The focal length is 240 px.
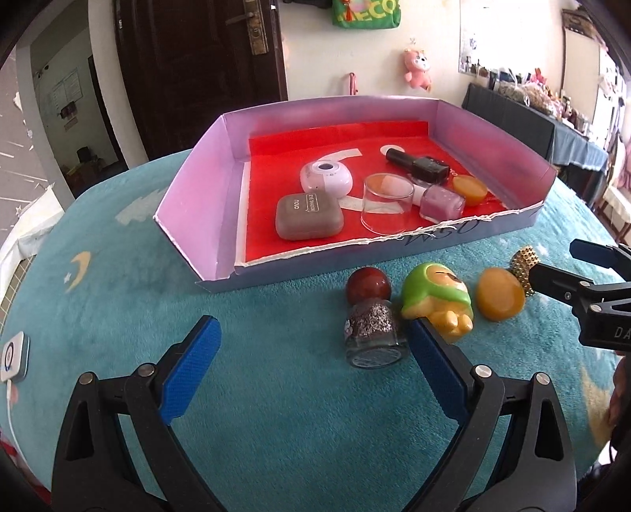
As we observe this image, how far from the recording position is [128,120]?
2.845ft

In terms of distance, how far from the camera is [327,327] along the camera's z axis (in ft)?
0.429

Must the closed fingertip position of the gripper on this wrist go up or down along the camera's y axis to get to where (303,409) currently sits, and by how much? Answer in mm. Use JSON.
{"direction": "down", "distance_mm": 42}

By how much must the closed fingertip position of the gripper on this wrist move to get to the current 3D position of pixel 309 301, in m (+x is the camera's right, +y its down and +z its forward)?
(-0.002, -0.005, 0.013)

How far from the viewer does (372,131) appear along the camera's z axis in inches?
11.21

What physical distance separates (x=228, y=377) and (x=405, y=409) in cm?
9.3

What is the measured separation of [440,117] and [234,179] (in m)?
0.296

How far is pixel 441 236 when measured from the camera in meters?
0.136

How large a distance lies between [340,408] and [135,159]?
153.0cm

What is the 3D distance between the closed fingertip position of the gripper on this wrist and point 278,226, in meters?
0.065

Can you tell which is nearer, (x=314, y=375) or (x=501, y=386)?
(x=501, y=386)

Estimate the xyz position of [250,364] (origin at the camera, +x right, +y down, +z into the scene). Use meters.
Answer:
(-0.034, 0.061, 0.117)

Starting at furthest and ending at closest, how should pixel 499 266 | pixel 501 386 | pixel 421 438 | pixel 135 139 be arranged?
pixel 135 139 → pixel 499 266 → pixel 421 438 → pixel 501 386

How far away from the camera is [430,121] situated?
28.8 cm

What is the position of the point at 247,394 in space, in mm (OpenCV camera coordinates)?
(-34, 74, 106)

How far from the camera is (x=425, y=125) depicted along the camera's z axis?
0.285 metres

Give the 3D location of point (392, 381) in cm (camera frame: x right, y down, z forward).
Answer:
(4.0, 6.6, 10.6)

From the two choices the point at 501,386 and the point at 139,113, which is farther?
the point at 139,113

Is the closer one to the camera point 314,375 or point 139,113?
point 314,375

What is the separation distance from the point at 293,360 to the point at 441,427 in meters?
0.086

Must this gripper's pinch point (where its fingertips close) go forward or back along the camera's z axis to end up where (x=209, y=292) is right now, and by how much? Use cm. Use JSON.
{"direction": "forward", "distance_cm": 2.2}

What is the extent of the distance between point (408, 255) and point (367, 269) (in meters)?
0.047

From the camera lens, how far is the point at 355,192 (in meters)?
0.216

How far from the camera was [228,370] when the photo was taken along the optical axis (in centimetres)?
11.5

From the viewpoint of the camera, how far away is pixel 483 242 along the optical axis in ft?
0.537

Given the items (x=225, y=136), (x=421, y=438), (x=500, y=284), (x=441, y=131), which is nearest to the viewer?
(x=421, y=438)
